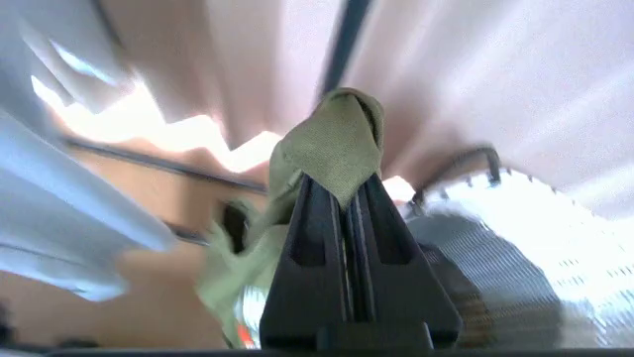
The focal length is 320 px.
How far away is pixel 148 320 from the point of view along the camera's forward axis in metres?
0.679

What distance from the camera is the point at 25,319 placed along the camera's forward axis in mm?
640

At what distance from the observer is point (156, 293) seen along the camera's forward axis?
0.699 m

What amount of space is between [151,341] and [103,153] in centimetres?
45.0

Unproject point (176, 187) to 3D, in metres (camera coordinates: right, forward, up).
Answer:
(-0.331, 0.775, -0.020)

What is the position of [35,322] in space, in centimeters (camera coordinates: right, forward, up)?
(-56.0, 64.1, -28.8)

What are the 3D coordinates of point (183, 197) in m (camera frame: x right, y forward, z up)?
(-0.312, 0.770, -0.044)

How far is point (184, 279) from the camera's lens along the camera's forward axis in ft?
2.375

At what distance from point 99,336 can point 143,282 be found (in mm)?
127

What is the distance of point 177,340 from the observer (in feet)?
2.231

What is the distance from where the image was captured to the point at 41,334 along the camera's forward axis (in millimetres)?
637

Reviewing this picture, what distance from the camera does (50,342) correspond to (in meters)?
0.639

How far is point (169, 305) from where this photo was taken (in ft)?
2.285

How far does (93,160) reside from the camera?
77.6 centimetres
